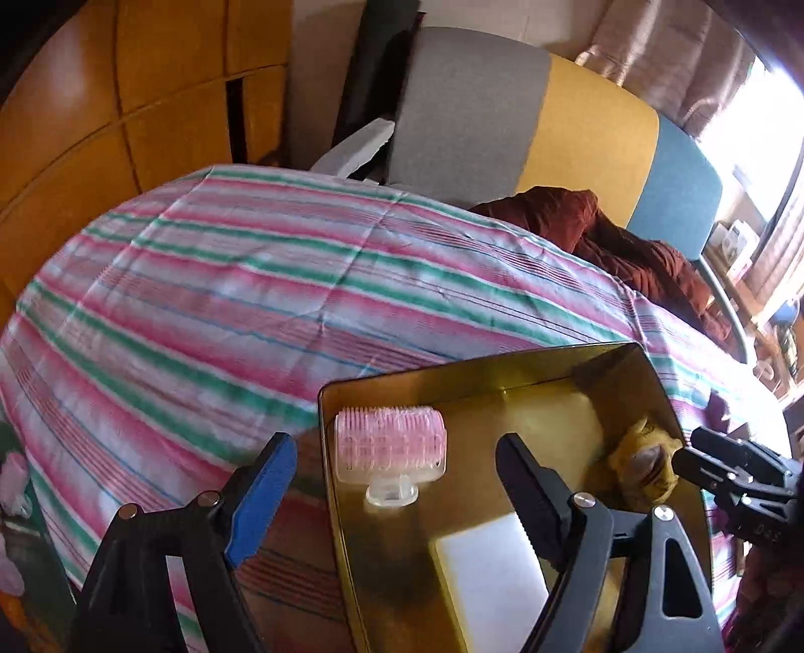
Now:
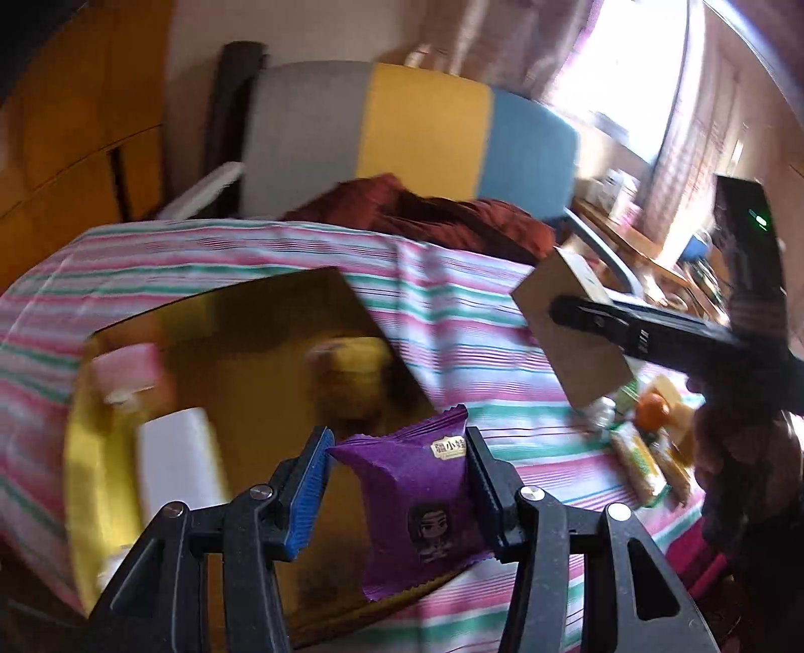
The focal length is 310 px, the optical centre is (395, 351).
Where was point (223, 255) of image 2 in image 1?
[457, 258]
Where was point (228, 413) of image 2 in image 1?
hidden
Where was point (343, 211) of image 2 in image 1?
[555, 226]
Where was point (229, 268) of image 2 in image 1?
[477, 283]
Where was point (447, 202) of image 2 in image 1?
[640, 242]
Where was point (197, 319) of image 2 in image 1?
[500, 378]
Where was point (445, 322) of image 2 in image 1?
[672, 401]
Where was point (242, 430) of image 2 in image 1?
hidden
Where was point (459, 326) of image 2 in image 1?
[681, 407]
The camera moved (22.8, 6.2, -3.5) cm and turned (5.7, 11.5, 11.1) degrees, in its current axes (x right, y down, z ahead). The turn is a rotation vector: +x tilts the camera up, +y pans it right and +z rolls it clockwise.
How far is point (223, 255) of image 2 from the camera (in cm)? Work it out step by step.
In image 1: (457, 258)
Lens distortion: too large to triangulate
Depth by eye ≈ 37.4 cm
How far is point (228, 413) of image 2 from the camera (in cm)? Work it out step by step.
In image 1: hidden, so can't triangulate
Depth by eye ≈ 22.8 cm
